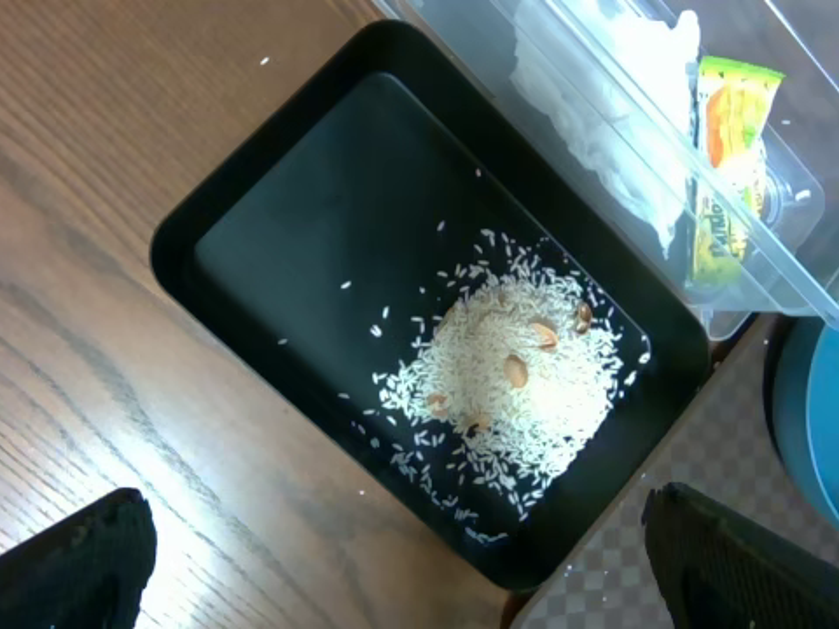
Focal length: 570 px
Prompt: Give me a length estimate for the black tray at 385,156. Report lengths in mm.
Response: 282

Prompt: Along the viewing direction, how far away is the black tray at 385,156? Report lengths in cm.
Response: 33

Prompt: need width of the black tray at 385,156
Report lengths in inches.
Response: 8

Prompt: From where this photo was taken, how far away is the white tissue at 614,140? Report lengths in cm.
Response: 31

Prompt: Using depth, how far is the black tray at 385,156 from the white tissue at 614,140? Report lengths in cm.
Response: 13

